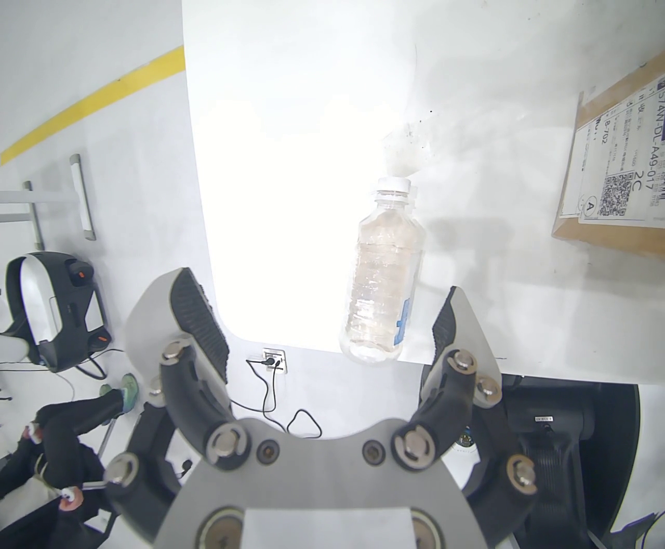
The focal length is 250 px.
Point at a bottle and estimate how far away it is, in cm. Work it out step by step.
Pixel: (391, 239)
Edges: (369, 363), (401, 177)
Apparent size = sqrt((401 - 369)^2 + (363 - 177)^2) = 189 px
True size ≈ 18.5 cm
Distance from the camera = focal length * true size / apparent size = 250 * 18.5 / 189 = 24.5 cm
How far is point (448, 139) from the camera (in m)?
0.23
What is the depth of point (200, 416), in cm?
6.8
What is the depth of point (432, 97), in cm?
22.5
